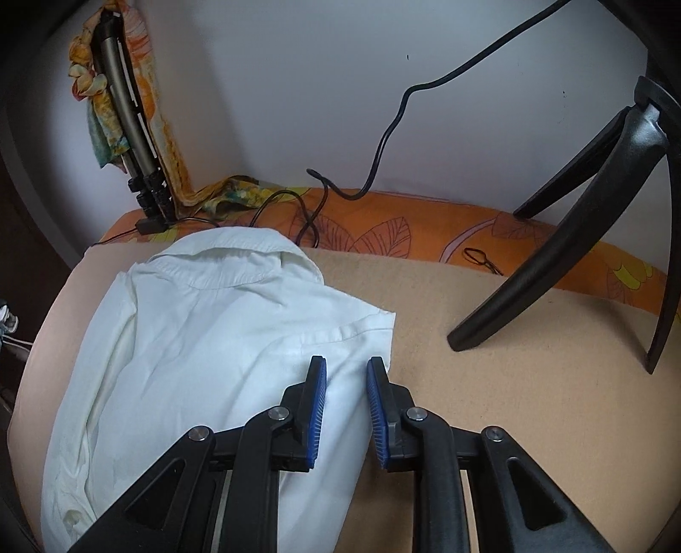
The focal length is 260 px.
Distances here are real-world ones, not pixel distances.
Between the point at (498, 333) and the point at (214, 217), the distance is 254 mm.
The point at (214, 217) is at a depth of 228 mm.
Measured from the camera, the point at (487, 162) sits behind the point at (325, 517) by 77 mm.
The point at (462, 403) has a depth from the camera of 106 mm.
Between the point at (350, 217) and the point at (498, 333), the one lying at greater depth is the point at (350, 217).
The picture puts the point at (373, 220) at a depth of 195 mm.
